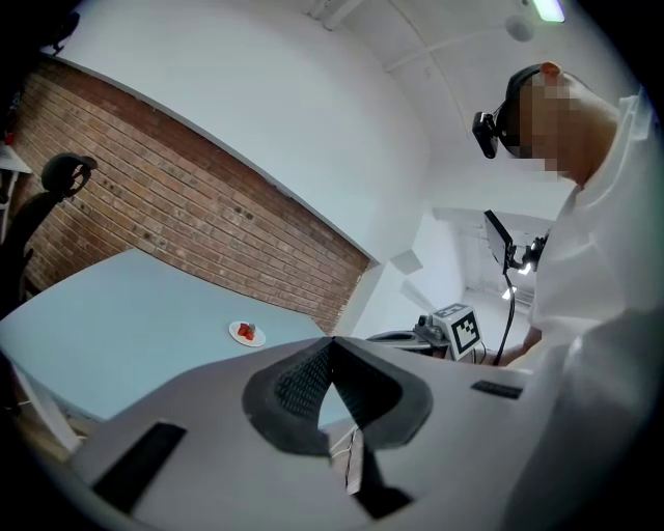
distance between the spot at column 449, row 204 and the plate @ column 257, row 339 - 6 feet
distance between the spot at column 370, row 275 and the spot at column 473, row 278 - 13 feet
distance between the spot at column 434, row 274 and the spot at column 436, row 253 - 1 foot
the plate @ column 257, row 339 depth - 2 feet
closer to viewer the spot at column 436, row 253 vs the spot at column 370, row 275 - the spot at column 370, row 275
